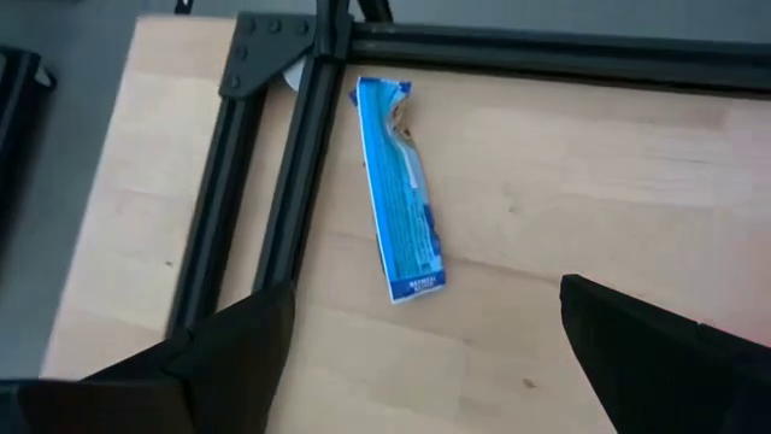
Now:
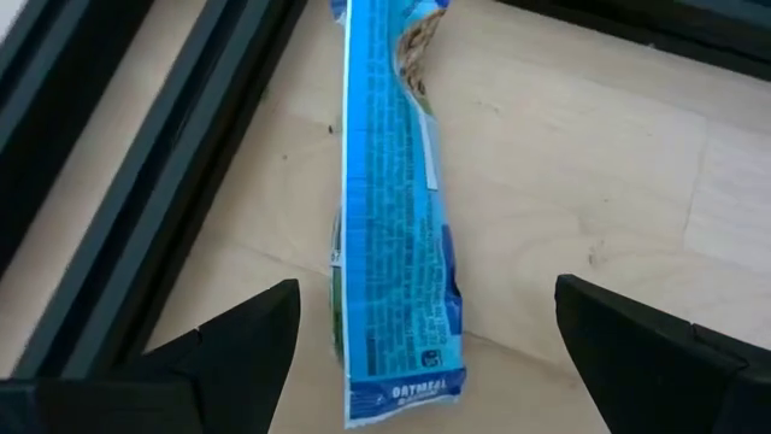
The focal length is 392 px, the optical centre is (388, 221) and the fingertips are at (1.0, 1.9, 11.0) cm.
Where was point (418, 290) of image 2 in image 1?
[415, 236]
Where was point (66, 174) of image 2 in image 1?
[243, 212]
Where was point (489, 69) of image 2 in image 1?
[447, 116]
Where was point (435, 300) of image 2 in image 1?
[425, 240]
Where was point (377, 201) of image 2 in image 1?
[388, 198]
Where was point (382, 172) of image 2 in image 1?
[388, 185]
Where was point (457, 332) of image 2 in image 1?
[437, 254]
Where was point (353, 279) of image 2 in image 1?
[383, 235]
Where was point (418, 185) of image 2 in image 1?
[406, 187]
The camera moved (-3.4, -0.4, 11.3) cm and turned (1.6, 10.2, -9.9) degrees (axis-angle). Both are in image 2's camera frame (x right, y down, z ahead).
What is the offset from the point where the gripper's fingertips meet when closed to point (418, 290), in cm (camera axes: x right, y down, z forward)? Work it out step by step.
In image 1: (415, 236)
Lens distortion: small
Without the rotation = (415, 236) rotated by (-1.6, -10.2, 9.9) degrees = (341, 245)
Parallax in x = 341 − 418 = -77 px
Pixels from centre = 341 − 388 = -47 px
Depth = (focal length × move right − pixels from centre × move ahead) / parallax = (392 × (-3.4) − (-47) × 11.3) / (-77) = (-1332.8 − (-531.1)) / (-77) = -801.7 / (-77) = 10.4 cm
Right of the camera = (x − centre x) × depth / focal length = (418 − 388) × 10.4 / 392 = 0.8 cm
Down from the camera = (y − centre y) × depth / focal length = (290 − 221) × 10.4 / 392 = 1.8 cm
From the fingertips = (right, down, depth) − fingertips = (0.8, 1.8, 10.4) − (1.0, 1.9, 11.0) = (-0.2, -0.1, -0.6) cm
Would the fingertips close on that exact spot? yes
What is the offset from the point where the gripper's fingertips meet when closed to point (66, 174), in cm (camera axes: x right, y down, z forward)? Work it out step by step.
In image 1: (243, 212)
Lens distortion: small
Without the rotation = (243, 212) rotated by (-1.6, -10.2, 9.9) degrees = (161, 189)
Parallax in x = 161 − 66 = 95 px
Pixels from centre = 161 − 388 = -227 px
Depth = (focal length × move right − pixels from centre × move ahead) / parallax = (392 × (-3.4) − (-227) × 11.3) / 95 = (-1332.8 − (-2565.1)) / 95 = 1232.3 / 95 = 13.0 cm
Right of the camera = (x − centre x) × depth / focal length = (66 − 388) × 13.0 / 392 = -10.7 cm
Down from the camera = (y − centre y) × depth / focal length = (174 − 221) × 13.0 / 392 = -1.6 cm
From the fingertips = (right, down, depth) − fingertips = (-10.7, -1.6, 13.0) − (1.0, 1.9, 11.0) = (-11.7, -3.5, 2.0) cm
Would the fingertips close on that exact spot? no
